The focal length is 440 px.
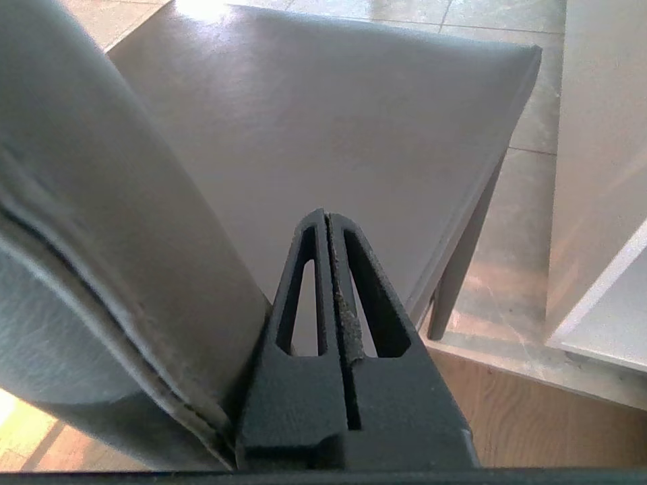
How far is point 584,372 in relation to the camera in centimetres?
75.1

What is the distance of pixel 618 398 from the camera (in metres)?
0.724

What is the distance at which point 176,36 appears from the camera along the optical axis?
0.434 m

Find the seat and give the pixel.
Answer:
[362,102]

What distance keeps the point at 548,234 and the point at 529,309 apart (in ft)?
0.616

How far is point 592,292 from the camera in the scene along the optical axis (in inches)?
26.30

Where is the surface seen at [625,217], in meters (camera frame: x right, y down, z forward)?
(0.403, -0.034, 0.616)

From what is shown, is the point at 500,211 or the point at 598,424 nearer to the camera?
the point at 598,424

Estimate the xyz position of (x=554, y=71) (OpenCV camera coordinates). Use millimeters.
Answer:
(637, -474, 1261)

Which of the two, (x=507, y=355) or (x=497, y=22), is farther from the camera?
(x=497, y=22)

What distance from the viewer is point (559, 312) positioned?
760 millimetres

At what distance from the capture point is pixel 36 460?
701 millimetres

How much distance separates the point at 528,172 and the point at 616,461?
23.44 inches

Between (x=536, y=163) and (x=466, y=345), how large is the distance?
507 millimetres

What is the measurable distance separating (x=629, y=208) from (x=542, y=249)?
0.302m

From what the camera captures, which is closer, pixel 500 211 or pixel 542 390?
pixel 542 390

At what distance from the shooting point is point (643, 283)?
706 millimetres

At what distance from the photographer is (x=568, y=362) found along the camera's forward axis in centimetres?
76.4
